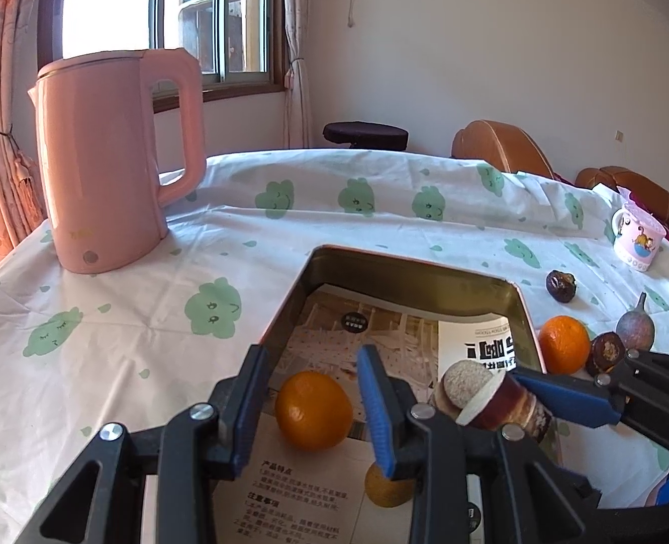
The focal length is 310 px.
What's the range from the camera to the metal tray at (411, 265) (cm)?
20.7
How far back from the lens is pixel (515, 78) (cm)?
174.7
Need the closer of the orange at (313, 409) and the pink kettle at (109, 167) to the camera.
orange
